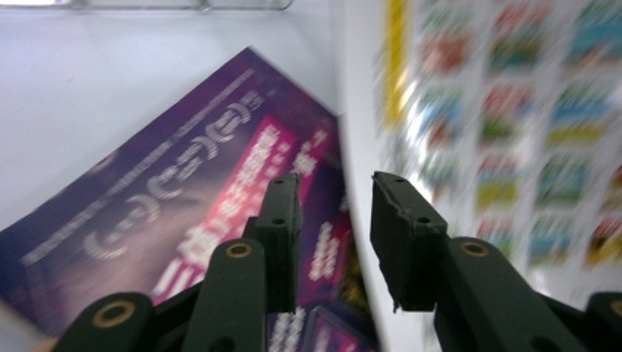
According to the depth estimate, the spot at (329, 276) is 6.5 inches from the camera.
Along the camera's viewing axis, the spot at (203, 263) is 5.5 inches out.
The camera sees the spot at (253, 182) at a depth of 6.7 inches.
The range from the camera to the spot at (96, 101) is 6.8 inches.
